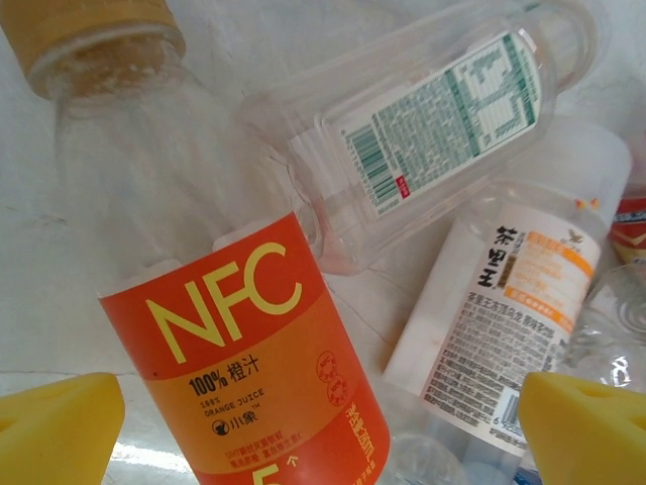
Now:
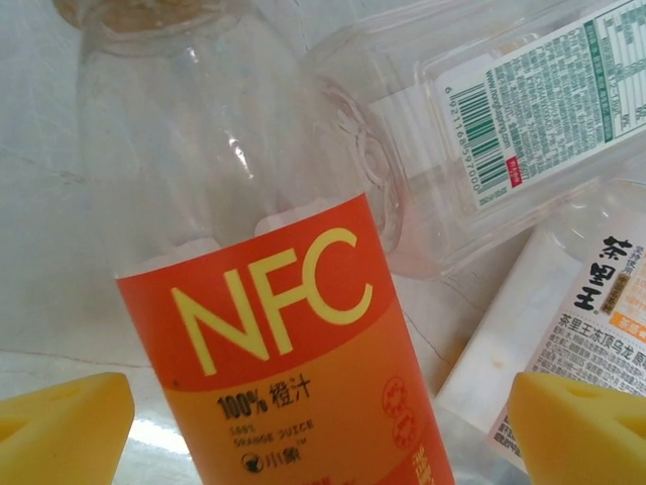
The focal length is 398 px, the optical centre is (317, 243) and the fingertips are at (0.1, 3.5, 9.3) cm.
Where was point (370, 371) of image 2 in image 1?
[305, 348]
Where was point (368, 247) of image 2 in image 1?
[297, 254]
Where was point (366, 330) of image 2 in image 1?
[299, 317]
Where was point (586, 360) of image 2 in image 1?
[489, 326]
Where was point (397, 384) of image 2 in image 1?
[328, 357]
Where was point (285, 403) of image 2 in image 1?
[240, 378]
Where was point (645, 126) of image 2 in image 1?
[504, 142]
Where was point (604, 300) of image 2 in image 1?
[499, 278]
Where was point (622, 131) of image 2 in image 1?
[486, 147]
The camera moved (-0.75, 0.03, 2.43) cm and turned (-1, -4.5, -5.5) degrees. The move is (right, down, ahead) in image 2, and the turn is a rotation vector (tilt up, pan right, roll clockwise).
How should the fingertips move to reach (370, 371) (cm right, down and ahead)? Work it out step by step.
In image 1: (305, 348)
Lens distortion: small
With the camera's turn undone = (305, 348) rotated by (1, 4.5, 5.5) degrees = (327, 340)
Parallax in x = 327 − 370 = -43 px
Pixels from centre = 327 − 317 = 10 px
Depth = (focal length × move right − pixels from centre × move ahead) ÷ parallax = (398 × (-0.75) − 10 × 2.43) ÷ (-43) = (-298.5 − 24.3) ÷ (-43) = -322.8 ÷ (-43) = 7.5 cm
Right of the camera = (x − centre x) × depth ÷ focal length = (370 − 317) × 7.5 ÷ 398 = 1.0 cm
Down from the camera = (y − centre y) × depth ÷ focal length = (371 − 243) × 7.5 ÷ 398 = 2.4 cm
From the fingertips = (right, down, depth) − fingertips = (1.0, 2.4, 7.5) − (0.1, 3.5, 9.3) = (0.9, -1.1, -1.8) cm
If I closed now, would that point be between the fingertips? maybe
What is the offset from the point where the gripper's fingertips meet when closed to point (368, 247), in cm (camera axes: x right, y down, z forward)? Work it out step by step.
In image 1: (297, 254)
Lens distortion: small
With the camera's turn undone = (297, 254) rotated by (1, 4.5, 5.5) degrees = (328, 247)
Parallax in x = 328 − 368 = -40 px
Pixels from centre = 328 − 317 = 11 px
Depth = (focal length × move right − pixels from centre × move ahead) ÷ parallax = (398 × (-0.75) − 11 × 2.43) ÷ (-40) = (-298.5 − 26.73) ÷ (-40) = -325.23 ÷ (-40) = 8.1 cm
Right of the camera = (x − centre x) × depth ÷ focal length = (368 − 317) × 8.1 ÷ 398 = 1.0 cm
Down from the camera = (y − centre y) × depth ÷ focal length = (247 − 243) × 8.1 ÷ 398 = 0.1 cm
From the fingertips = (right, down, depth) − fingertips = (1.0, 0.1, 8.1) − (0.1, 3.5, 9.3) = (0.9, -3.4, -1.2) cm
If I closed now, would that point be between the fingertips? no
